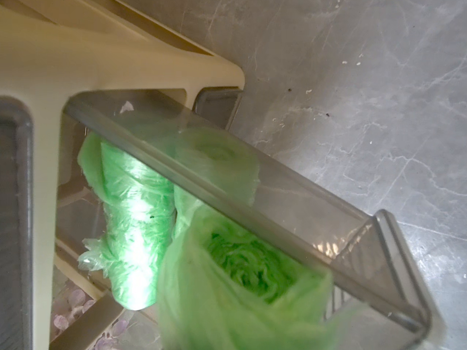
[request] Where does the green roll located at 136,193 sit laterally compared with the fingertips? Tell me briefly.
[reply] Roughly 4.6 centimetres left for the green roll located at 136,193.
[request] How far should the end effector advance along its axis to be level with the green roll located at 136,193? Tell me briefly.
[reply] The green roll located at 136,193 is 4.0 centimetres ahead.
